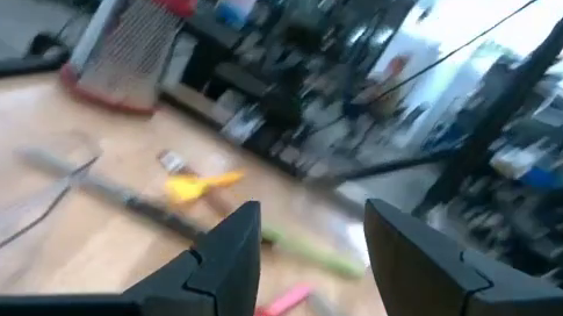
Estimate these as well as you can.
In this image, the yellow plastic spatula sits on the gripper's left.
